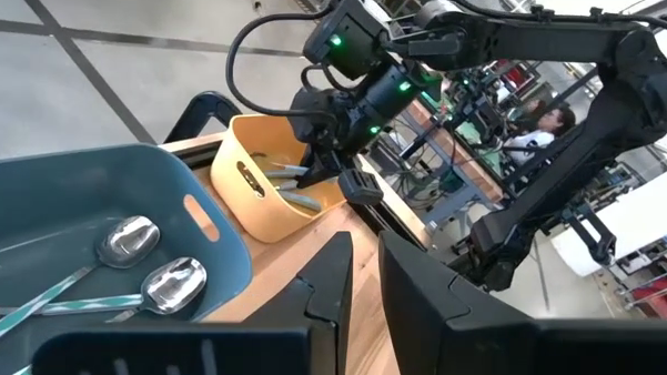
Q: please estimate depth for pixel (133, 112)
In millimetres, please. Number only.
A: 1645
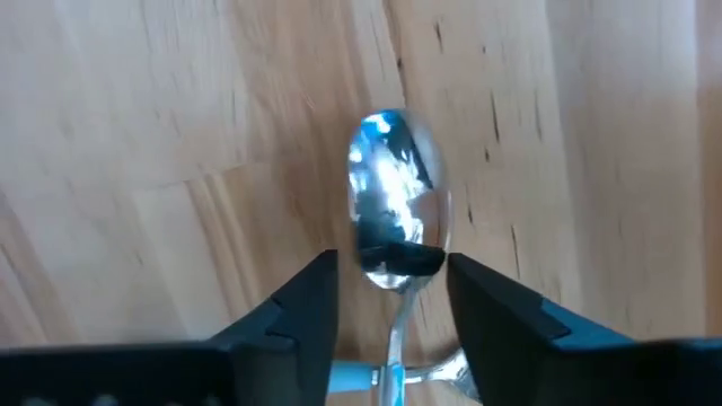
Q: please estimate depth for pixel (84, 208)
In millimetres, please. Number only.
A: 111
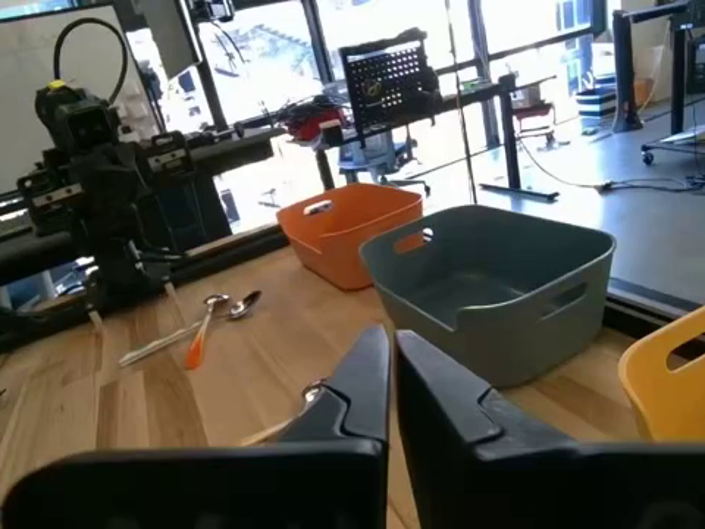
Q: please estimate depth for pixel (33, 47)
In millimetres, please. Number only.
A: 2605
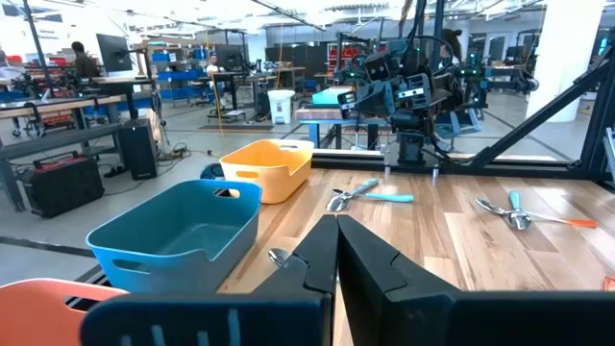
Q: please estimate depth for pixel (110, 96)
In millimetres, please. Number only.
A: 3291
